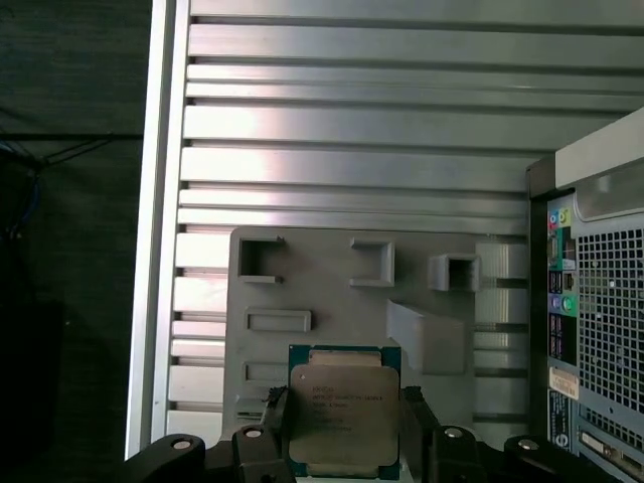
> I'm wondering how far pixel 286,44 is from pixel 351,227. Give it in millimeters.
A straight line from pixel 351,227 to pixel 286,44 would be 183 millimeters long.
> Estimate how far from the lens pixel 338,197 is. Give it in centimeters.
Measured from the camera, pixel 338,197 is 36.4 centimeters away.
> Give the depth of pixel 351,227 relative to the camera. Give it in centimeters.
The distance between the lens and pixel 351,227 is 36.3 centimeters.
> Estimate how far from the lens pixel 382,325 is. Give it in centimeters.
Pixel 382,325 sits 35.0 centimeters from the camera.
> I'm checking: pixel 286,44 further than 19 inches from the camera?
no
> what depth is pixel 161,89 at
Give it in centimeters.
Pixel 161,89 has a depth from the camera of 37.1 centimeters.
